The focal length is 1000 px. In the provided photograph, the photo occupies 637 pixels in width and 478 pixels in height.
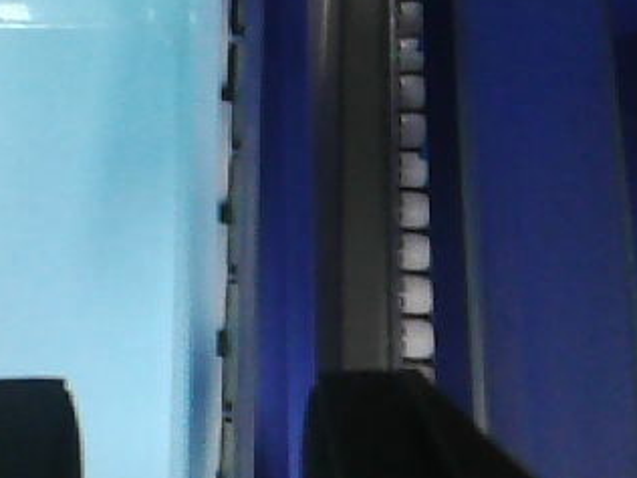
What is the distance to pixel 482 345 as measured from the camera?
25.4cm

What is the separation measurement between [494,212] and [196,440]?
0.095 meters

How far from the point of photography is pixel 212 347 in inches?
8.79

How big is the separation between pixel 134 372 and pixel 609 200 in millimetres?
136

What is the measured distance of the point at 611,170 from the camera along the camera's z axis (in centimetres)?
28.8

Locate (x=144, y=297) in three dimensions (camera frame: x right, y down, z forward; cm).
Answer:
(-4.3, 1.5, 24.6)

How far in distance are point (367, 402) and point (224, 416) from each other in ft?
0.448

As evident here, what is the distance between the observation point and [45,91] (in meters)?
0.251

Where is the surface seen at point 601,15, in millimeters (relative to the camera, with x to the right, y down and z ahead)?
(84, -67, 308)

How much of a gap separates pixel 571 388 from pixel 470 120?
73 millimetres

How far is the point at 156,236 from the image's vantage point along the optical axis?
9.80 inches

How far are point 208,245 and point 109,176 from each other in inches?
2.08

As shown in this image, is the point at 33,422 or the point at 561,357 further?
the point at 561,357

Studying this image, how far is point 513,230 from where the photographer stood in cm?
26.0

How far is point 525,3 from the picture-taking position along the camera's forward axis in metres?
0.291

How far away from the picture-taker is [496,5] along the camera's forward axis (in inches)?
11.28

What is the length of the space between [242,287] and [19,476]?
0.483ft

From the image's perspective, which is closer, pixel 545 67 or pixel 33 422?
pixel 33 422

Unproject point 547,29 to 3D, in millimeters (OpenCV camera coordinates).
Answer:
(64, -60, 292)

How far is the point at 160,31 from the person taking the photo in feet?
0.838
